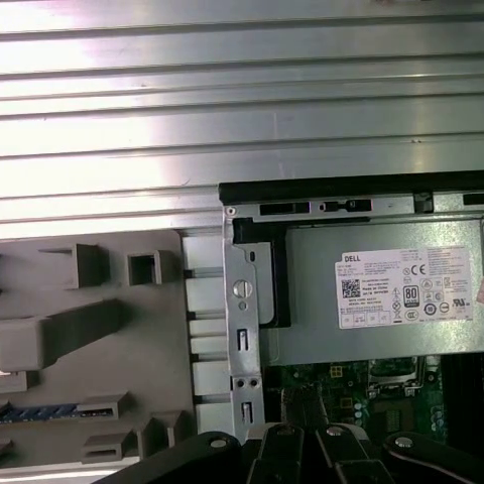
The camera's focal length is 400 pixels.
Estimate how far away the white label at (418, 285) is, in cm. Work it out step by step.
Actual size ≈ 7.7 cm
Edges: (337, 291), (470, 282)
Apparent size = √((470 − 337)² + (291 − 282)²) = 133 px
Depth = focal length × actual size ÷ apparent size = 400 × 7.7 ÷ 133 = 23.2 cm
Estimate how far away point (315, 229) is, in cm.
22.5
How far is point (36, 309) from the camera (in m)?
0.371
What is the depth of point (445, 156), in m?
0.393
